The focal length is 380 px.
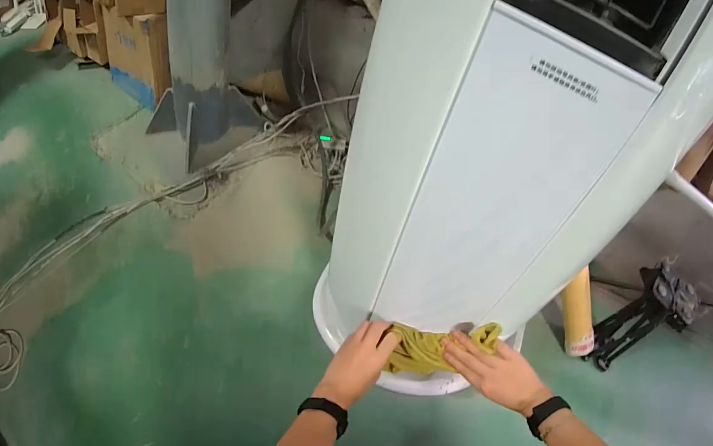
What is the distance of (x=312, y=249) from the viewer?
33.59 inches

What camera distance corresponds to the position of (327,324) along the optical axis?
758mm

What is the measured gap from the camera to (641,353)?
80.0cm

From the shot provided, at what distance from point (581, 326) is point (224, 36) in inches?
43.81

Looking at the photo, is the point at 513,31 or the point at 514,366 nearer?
the point at 513,31

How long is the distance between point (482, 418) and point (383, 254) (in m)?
0.488

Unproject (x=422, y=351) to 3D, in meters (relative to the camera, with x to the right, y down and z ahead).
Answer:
(0.087, 0.178, 0.500)

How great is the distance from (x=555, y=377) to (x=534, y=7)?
0.812m

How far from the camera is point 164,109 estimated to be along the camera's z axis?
0.987 m

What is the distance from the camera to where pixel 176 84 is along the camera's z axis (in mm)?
885

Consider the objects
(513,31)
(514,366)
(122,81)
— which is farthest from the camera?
(122,81)

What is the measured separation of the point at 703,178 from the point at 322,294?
37.42 inches

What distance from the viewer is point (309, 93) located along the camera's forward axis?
1.003 m

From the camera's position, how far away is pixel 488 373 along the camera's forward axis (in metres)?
0.449

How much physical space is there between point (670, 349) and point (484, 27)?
3.879ft

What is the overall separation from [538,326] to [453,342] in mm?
469

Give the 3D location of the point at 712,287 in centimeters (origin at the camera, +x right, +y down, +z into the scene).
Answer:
(99.9, 20.0, 71.5)

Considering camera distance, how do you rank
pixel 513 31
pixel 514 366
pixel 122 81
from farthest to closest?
pixel 122 81 → pixel 514 366 → pixel 513 31

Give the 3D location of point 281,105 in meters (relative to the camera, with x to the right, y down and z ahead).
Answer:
(-0.229, -0.341, 1.075)

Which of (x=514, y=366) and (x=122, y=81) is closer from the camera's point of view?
(x=514, y=366)

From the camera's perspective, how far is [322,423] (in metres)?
0.387

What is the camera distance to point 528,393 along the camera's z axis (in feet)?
1.397
